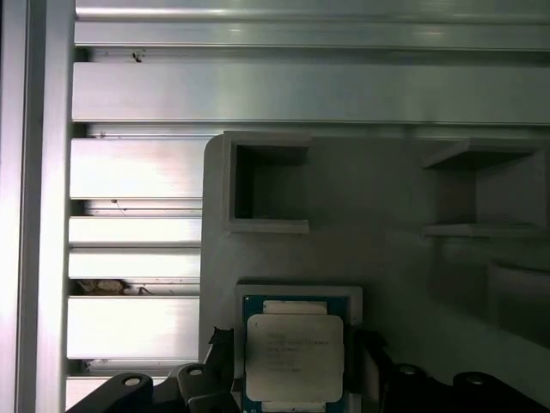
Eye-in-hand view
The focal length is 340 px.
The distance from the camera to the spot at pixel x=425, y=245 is 16.6 centimetres.
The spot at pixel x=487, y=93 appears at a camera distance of 17.6 centimetres.
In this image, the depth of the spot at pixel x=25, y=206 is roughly 17.1 centimetres.
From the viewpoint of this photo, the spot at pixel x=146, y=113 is 17.4 centimetres away.
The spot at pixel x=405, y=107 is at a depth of 17.5 centimetres.
